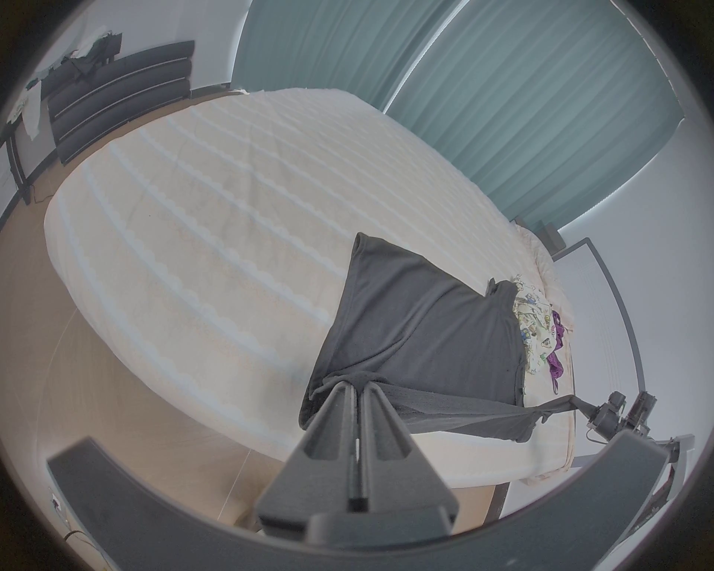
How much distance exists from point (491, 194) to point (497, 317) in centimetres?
140.9

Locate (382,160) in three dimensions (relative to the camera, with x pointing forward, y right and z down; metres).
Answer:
(0.544, 0.083, -0.395)

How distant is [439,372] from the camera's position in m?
0.288

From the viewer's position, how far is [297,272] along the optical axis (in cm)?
26.1

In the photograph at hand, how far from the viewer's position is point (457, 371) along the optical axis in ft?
1.009

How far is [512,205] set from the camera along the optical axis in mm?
1289

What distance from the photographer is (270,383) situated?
188 mm

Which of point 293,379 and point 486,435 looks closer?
point 293,379

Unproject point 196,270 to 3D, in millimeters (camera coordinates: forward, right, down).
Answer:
(197, -198, -18)

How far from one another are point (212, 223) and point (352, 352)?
0.874 ft

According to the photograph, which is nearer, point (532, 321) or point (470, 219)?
point (532, 321)

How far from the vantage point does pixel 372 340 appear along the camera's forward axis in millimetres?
260

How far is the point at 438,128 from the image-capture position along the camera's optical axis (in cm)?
109.7

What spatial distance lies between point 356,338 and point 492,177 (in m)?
1.708

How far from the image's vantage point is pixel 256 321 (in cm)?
21.0

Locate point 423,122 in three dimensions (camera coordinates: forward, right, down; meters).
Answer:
(1.104, 0.487, -1.194)

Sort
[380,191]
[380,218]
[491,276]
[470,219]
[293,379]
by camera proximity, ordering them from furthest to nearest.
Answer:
[470,219]
[491,276]
[380,191]
[380,218]
[293,379]

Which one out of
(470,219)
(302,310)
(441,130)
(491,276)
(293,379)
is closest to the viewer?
(293,379)

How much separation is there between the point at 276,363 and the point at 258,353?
24 millimetres

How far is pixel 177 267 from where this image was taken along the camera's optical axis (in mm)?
186

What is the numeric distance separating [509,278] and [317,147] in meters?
0.786

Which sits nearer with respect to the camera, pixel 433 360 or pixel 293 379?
pixel 293 379

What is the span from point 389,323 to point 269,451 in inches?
9.01
